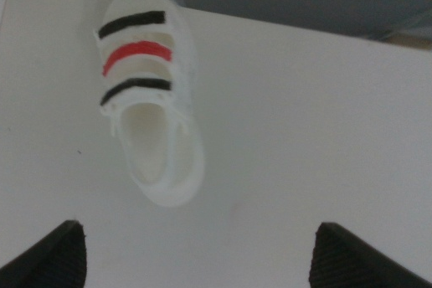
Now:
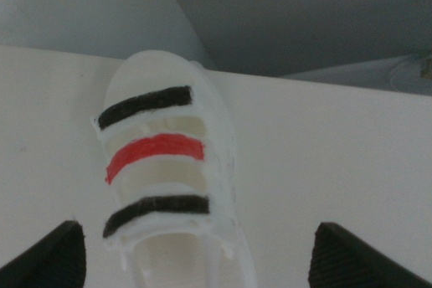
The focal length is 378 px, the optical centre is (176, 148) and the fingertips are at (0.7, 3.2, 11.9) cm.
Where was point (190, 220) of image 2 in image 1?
[158, 94]
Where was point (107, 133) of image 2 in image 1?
[104, 42]
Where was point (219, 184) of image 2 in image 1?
[181, 81]
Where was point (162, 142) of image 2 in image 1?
[142, 46]
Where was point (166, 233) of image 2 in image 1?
[142, 102]
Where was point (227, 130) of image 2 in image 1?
[190, 49]
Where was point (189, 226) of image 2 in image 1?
[157, 97]
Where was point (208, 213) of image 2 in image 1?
[169, 90]
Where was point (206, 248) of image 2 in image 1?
[168, 116]
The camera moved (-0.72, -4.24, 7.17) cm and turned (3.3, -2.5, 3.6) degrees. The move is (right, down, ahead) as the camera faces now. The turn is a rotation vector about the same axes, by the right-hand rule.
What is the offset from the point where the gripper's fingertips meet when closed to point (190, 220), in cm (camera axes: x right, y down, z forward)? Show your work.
In image 1: (158, 94)
Lens distortion: small
Without the rotation = (158, 94) rotated by (-3.3, 2.5, -3.6) degrees = (172, 117)
Parallax in y = 117 - 220 = -103 px
Pixels from centre = 117 - 148 = -31 px
Depth = (focal length * move down - pixels from centre * move ahead) / parallax = (378 * (-4.24) - (-31) * 7.17) / (-103) = (-1602.72 - (-222.27)) / (-103) = -1380.45 / (-103) = 13.4 cm
Right of the camera = (x - centre x) * depth / focal length = (190 - 176) * 13.4 / 378 = 0.5 cm
Down from the camera = (y - centre y) * depth / focal length = (220 - 148) * 13.4 / 378 = 2.6 cm
From the fingertips = (right, down, depth) - fingertips = (0.5, 2.6, 13.4) - (0.7, 3.2, 11.9) = (-0.2, -0.6, 1.5) cm
Would the fingertips close on that exact spot? no
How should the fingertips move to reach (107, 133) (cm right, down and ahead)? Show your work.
In image 1: (104, 42)
Lens distortion: small
Without the rotation = (104, 42) rotated by (-3.3, 2.5, -3.6) degrees = (116, 70)
Parallax in y = 70 - 133 = -63 px
Pixels from centre = 70 - 148 = -78 px
Depth = (focal length * move down - pixels from centre * move ahead) / parallax = (378 * (-4.24) - (-78) * 7.17) / (-63) = (-1602.72 - (-559.26)) / (-63) = -1043.46 / (-63) = 16.6 cm
Right of the camera = (x - centre x) * depth / focal length = (107 - 176) * 16.6 / 378 = -3.0 cm
Down from the camera = (y - centre y) * depth / focal length = (133 - 148) * 16.6 / 378 = -0.7 cm
From the fingertips = (right, down, depth) - fingertips = (-3.0, -0.7, 16.6) - (0.7, 3.2, 11.9) = (-3.7, -3.9, 4.7) cm
Would the fingertips close on that exact spot? no
